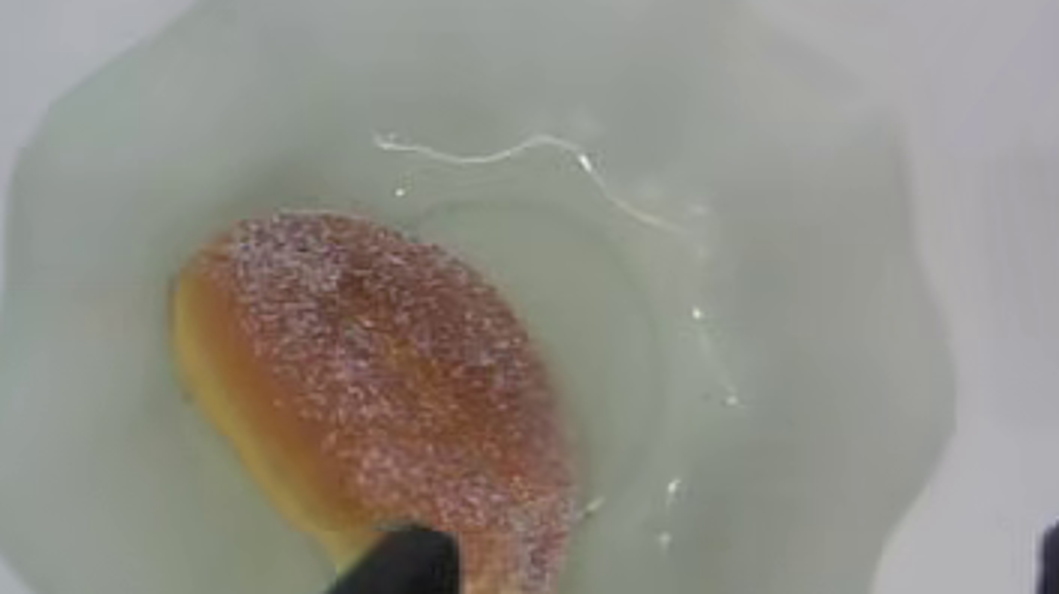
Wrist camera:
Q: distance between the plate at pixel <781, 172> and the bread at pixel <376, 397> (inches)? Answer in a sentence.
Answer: The distance separating the plate at pixel <781, 172> and the bread at pixel <376, 397> is roughly 4.6 in.
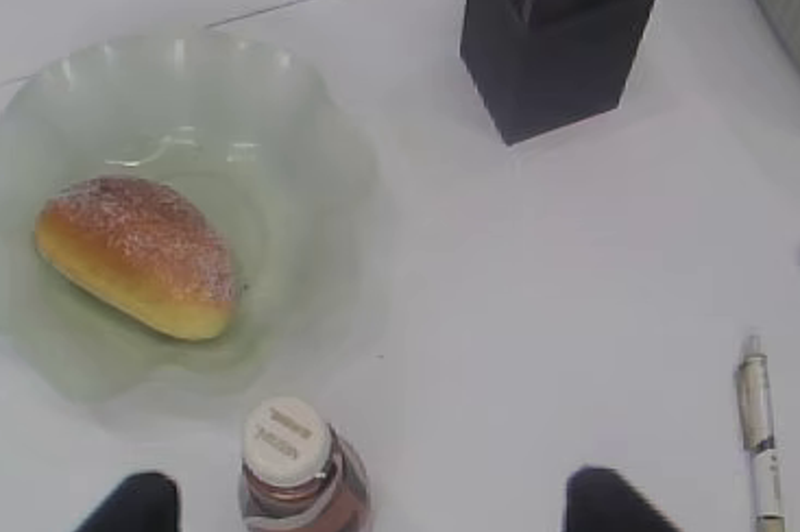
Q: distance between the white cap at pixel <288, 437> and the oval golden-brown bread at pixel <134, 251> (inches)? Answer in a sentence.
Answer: The distance separating the white cap at pixel <288, 437> and the oval golden-brown bread at pixel <134, 251> is roughly 7.3 in.
